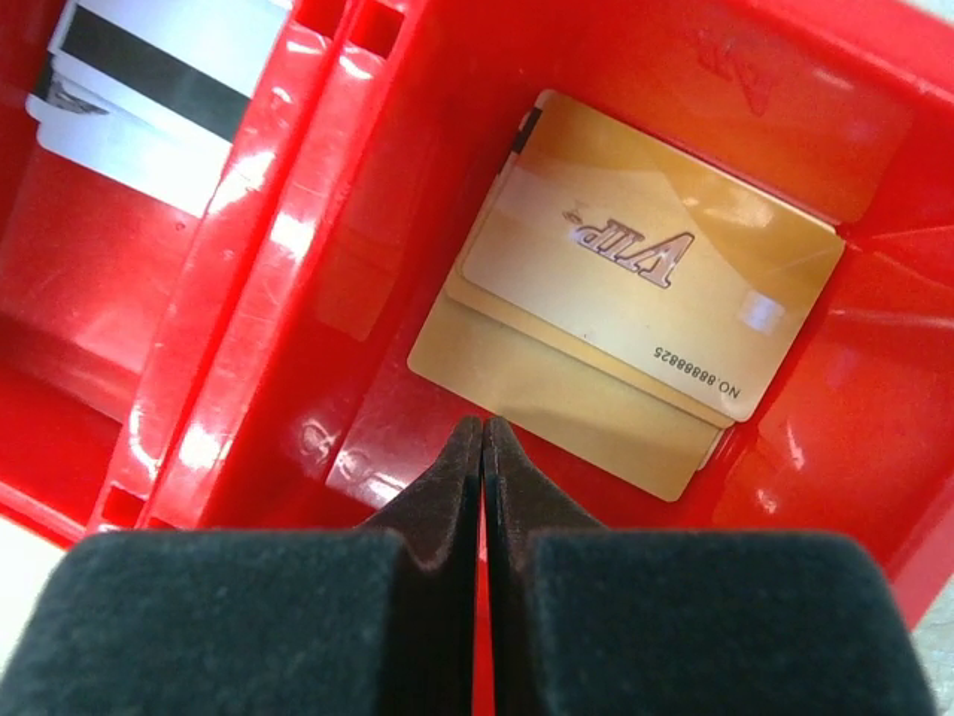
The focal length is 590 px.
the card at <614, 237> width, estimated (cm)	5
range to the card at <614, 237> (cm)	15
